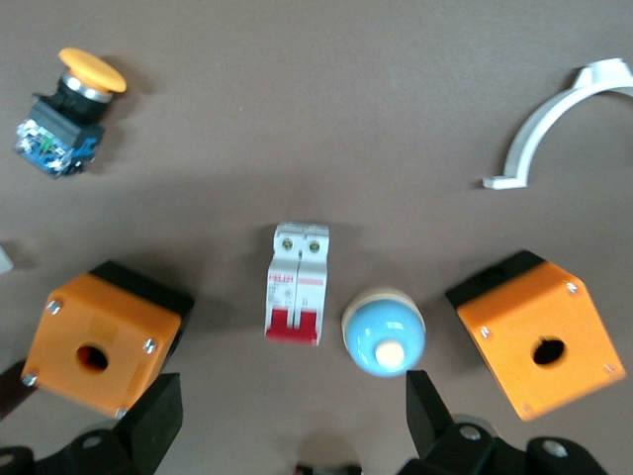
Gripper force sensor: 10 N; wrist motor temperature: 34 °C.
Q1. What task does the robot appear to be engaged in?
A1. It appears to be viewing loose parts laid out on a flat surface, possibly in order to pick one up.

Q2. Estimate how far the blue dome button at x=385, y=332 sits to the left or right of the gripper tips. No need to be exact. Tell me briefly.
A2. 0.06 metres to the right, more or less.

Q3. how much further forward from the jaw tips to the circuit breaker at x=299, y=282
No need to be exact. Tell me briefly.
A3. Estimated 0.07 metres.

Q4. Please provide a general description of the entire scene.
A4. Several separate parts lie spread out on a plain grey-brown surface viewed from above. They include two orange and black box-like parts, a white and red breaker, a blue domed object, a push button with a yellow cap and a curved white piece. Dark gripper parts are visible along the lower edge of the view.

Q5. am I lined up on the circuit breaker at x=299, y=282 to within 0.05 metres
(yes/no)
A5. yes

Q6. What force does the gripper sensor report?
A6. The reading is 10 N.

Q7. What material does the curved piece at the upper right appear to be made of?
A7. It appears to be plastic.

